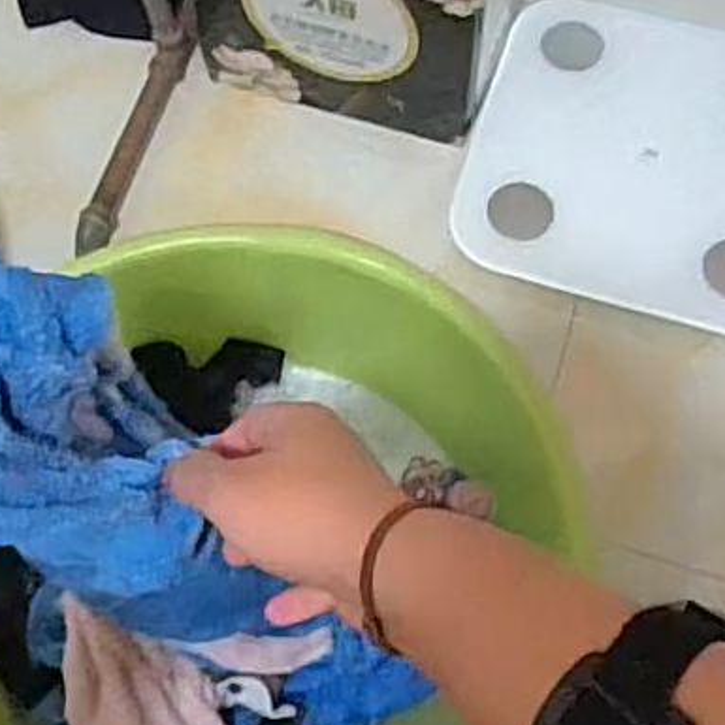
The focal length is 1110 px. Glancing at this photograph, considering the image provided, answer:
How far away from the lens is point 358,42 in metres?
0.885

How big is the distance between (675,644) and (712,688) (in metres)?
0.022

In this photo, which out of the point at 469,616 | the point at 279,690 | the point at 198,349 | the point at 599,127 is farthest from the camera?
the point at 599,127

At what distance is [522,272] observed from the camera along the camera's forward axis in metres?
0.906

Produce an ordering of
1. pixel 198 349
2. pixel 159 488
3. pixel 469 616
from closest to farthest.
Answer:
1. pixel 469 616
2. pixel 159 488
3. pixel 198 349

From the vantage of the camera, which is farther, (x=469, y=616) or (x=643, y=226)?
(x=643, y=226)

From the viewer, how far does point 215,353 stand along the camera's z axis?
2.800 feet

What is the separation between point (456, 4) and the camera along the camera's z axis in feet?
2.644

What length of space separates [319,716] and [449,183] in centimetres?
46.8

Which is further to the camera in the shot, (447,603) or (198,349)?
(198,349)

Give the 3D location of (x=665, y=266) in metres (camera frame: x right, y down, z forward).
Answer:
(0.246, -0.078, 0.900)

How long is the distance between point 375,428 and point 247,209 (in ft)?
0.790

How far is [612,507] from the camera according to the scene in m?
0.885

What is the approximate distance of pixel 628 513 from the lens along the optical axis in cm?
88.1

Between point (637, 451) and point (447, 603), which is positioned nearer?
point (447, 603)

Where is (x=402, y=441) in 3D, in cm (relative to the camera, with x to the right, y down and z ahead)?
(3.0, 6.0, 84.8)

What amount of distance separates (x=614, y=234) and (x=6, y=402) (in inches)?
25.46

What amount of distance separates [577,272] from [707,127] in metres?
0.183

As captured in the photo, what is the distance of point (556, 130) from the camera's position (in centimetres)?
94.6

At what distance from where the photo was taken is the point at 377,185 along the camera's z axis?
973 millimetres

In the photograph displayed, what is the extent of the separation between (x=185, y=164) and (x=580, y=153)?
34.1 cm

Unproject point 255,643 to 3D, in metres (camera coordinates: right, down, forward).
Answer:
(-0.066, 0.170, 0.682)

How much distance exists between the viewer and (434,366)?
2.602 feet
